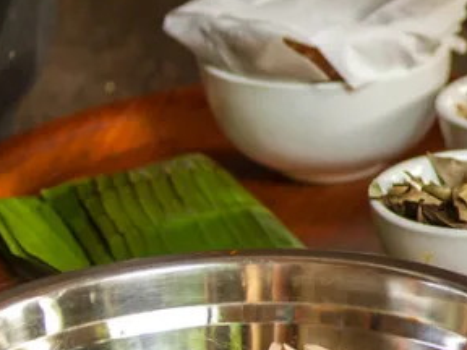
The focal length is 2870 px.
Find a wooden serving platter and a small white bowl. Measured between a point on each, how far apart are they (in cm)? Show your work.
Wooden serving platter: pixel (284, 198), depth ≈ 134.8 cm
Small white bowl: pixel (325, 120), depth ≈ 132.0 cm
Gap in the image plane ≈ 4.3 cm
Depth gap = 134.8 - 132.0 = 2.8 cm
Straight-line distance = √(gap in the image plane² + depth gap²) = √(4.3² + 2.8²) = 5.1 cm
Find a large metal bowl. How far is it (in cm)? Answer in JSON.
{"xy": [198, 341], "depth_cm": 114.4}
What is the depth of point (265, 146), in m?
1.334
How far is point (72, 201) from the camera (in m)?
1.303
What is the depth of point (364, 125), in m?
1.327
